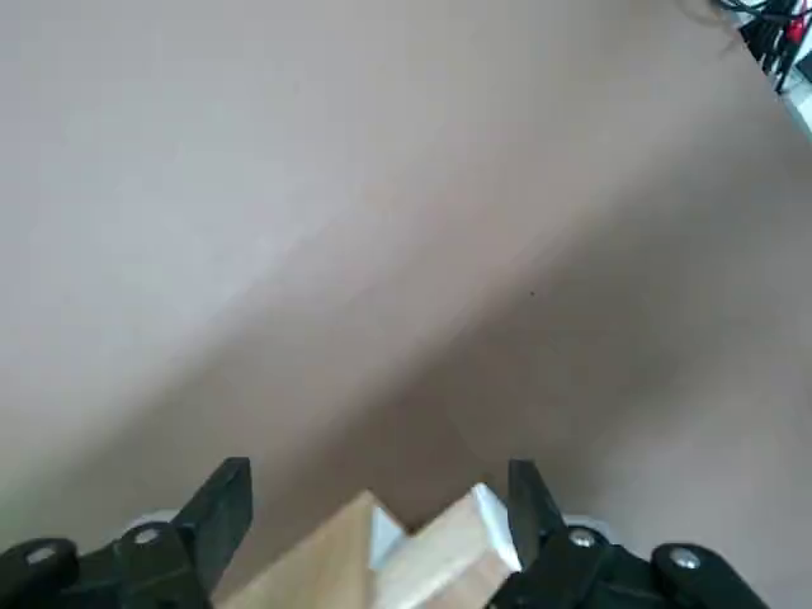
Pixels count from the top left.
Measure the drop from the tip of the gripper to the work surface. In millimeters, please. around 340 mm
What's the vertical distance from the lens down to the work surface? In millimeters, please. around 486 mm
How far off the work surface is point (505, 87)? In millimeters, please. around 0 mm
